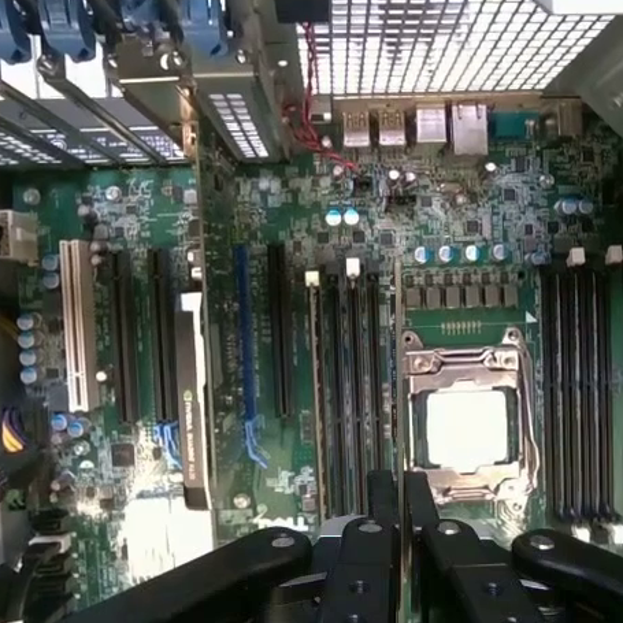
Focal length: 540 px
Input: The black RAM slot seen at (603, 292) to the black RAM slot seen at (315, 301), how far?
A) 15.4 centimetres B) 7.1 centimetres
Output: A)
